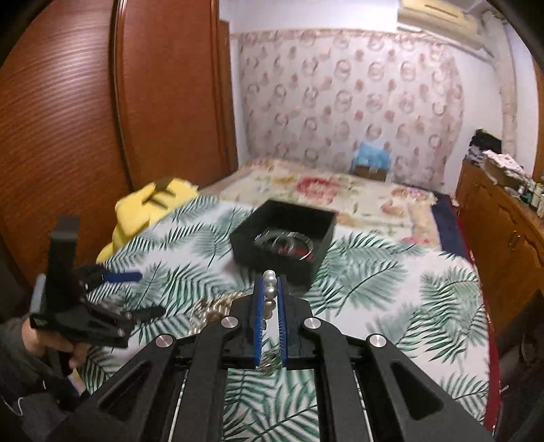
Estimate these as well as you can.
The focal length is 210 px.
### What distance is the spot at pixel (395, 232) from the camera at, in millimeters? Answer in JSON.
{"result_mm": 827}

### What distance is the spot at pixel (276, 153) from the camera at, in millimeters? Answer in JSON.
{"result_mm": 2286}

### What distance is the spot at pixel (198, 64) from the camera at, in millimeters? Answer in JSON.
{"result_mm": 948}

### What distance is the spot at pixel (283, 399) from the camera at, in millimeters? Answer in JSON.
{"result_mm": 154}

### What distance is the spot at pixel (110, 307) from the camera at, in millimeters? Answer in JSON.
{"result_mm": 244}

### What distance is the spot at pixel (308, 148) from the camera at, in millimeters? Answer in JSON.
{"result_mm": 2106}

